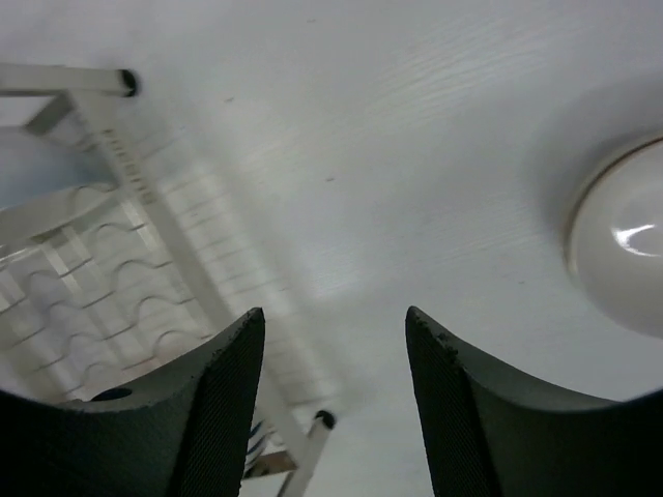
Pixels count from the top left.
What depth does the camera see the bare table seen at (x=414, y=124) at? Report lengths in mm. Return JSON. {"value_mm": 300}
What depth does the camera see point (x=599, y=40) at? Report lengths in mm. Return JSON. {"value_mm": 256}
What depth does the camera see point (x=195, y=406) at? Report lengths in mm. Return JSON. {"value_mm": 77}
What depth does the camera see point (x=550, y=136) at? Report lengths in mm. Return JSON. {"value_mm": 282}
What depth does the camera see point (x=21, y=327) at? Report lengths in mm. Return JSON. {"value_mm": 513}
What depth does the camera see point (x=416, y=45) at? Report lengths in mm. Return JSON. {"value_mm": 280}
